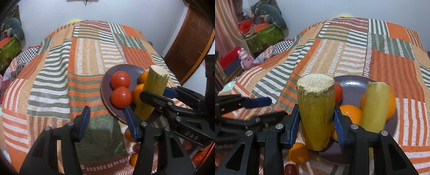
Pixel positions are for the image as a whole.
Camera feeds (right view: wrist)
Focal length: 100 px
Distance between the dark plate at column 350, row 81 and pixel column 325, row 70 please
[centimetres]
8.8 cm
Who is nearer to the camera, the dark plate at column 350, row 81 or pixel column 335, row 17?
The dark plate at column 350, row 81
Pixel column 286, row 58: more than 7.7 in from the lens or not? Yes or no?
Yes
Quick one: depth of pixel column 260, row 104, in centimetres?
15.5 cm
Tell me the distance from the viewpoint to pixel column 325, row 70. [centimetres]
29.0 cm
